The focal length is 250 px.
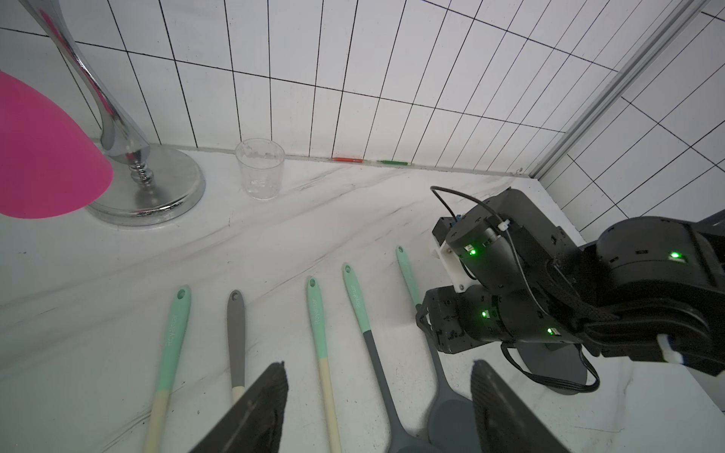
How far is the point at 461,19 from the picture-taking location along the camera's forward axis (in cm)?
45.0

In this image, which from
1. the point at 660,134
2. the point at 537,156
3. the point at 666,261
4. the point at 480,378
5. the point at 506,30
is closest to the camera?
the point at 480,378

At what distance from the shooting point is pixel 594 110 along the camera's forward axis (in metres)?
0.68

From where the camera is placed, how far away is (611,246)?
19.3 cm

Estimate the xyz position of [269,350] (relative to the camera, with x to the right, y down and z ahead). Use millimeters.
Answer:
(-132, 143, 316)

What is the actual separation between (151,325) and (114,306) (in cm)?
4.8

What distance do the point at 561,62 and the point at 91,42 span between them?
2.781ft

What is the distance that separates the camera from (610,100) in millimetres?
649

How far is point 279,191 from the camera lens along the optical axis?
46.3cm

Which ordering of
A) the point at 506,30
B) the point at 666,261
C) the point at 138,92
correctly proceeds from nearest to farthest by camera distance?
1. the point at 666,261
2. the point at 138,92
3. the point at 506,30

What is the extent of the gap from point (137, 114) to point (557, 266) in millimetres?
622

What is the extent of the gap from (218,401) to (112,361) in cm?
11.7

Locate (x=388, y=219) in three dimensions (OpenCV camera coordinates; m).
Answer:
(0.027, -0.016, 0.506)

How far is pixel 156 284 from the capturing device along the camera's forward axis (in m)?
0.32

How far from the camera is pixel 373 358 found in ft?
1.12

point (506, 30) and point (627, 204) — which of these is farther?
point (627, 204)

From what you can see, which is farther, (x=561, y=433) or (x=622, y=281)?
(x=561, y=433)

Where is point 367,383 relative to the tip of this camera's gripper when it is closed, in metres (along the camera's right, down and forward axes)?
(-0.010, 0.139, 0.234)

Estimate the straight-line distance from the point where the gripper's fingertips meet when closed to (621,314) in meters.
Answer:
0.17

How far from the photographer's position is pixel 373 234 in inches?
18.63

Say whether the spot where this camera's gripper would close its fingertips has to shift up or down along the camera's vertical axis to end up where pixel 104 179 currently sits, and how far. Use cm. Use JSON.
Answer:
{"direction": "up", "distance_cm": 9.3}

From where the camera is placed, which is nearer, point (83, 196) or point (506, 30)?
point (83, 196)

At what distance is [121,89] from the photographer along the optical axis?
0.40 metres

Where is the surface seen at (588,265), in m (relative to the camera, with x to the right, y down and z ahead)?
(0.171, 0.028, 0.205)

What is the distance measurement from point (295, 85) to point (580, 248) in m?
0.48

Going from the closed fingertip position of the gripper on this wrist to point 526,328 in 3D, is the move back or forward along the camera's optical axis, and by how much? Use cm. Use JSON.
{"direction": "forward", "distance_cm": 11.9}

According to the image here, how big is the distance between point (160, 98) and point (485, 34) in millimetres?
584
